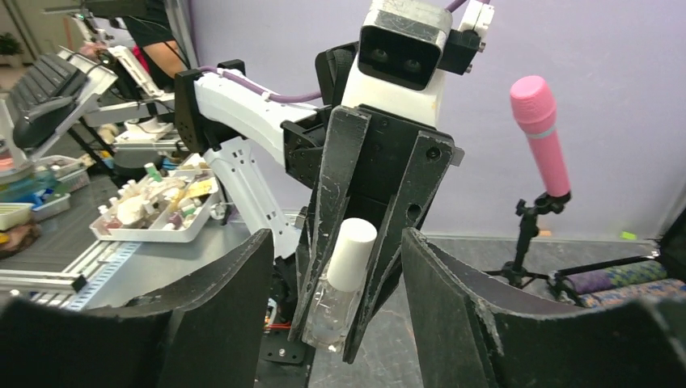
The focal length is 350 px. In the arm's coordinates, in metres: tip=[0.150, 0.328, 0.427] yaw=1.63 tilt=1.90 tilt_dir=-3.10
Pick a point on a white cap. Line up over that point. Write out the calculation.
White cap: pixel (356, 238)
Going straight down, the gripper lands at: (337, 234)
Error right in the image ≈ 0.008 m
Error up in the image ≈ -0.007 m
Image right, in the arm's axes = (cos(yaw), sin(yaw)) = (cos(1.63), sin(1.63)) = (-0.059, 0.998)
Image up, in the arm's axes = (-sin(yaw), cos(yaw)) = (-0.998, -0.059)
Move = error right × image right + error up × image up = 0.008 × (-0.059, 0.998) + (-0.007) × (-0.998, -0.059) = (0.007, 0.008) m
Target = tip + move = (0.150, 0.328) + (0.007, 0.008) = (0.157, 0.336) m
Distance to move = √(0.007² + 0.008²) = 0.011 m
Already lined up (within 0.02 m)? 0.011 < 0.02, so yes
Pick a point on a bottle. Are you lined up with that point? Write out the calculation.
Bottle: pixel (334, 305)
Going straight down, the gripper lands at: (337, 234)
Error right in the image ≈ -0.003 m
Error up in the image ≈ -0.010 m
Image right, in the arm's axes = (cos(yaw), sin(yaw)) = (cos(1.63), sin(1.63)) = (-0.059, 0.998)
Image up, in the arm's axes = (-sin(yaw), cos(yaw)) = (-0.998, -0.059)
Move = error right × image right + error up × image up = -0.003 × (-0.059, 0.998) + (-0.010) × (-0.998, -0.059) = (0.010, -0.002) m
Target = tip + move = (0.150, 0.328) + (0.010, -0.002) = (0.160, 0.326) m
Distance to move = √(0.010² + (-0.002)²) = 0.010 m
Lined up (within 0.02 m)? 0.010 < 0.02, so yes
